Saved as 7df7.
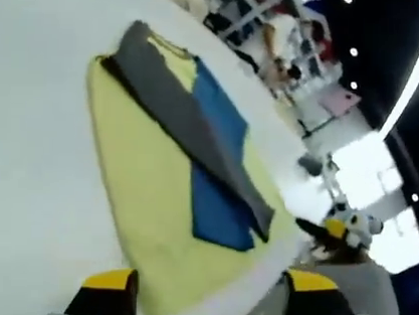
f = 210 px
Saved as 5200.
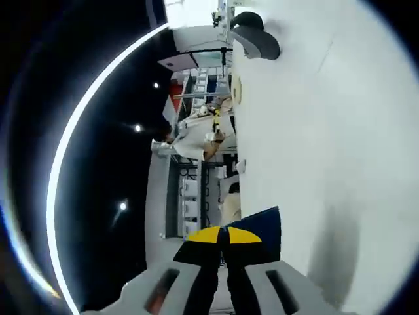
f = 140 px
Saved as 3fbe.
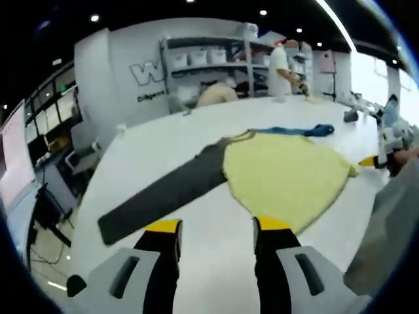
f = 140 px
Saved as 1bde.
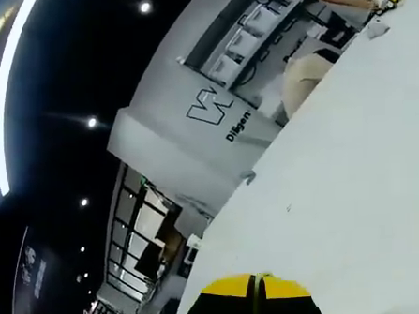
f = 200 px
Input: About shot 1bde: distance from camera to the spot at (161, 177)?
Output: Roughly 278.1 centimeters
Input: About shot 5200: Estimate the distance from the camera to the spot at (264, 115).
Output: Roughly 28.7 centimeters
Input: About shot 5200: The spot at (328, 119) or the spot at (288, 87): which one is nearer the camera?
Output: The spot at (328, 119)
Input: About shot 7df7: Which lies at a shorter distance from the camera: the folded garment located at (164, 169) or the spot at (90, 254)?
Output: The spot at (90, 254)
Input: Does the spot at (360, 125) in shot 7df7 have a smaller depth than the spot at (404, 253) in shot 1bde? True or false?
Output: False
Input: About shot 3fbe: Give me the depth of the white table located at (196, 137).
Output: Roughly 54.2 centimeters
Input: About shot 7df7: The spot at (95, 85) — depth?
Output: Roughly 17.3 centimeters
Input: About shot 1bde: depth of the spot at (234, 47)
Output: Roughly 181.2 centimeters
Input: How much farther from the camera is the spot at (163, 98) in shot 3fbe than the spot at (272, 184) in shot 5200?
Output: 207.9 centimeters
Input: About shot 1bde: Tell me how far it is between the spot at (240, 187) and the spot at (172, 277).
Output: Roughly 169.1 centimeters
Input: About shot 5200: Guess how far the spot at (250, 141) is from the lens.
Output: Roughly 39.1 centimeters
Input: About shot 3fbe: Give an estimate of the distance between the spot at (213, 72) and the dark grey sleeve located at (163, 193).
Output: Roughly 287.6 centimeters
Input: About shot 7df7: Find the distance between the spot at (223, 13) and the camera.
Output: Roughly 257.6 centimeters
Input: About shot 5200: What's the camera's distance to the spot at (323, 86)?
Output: Roughly 10.3 centimeters
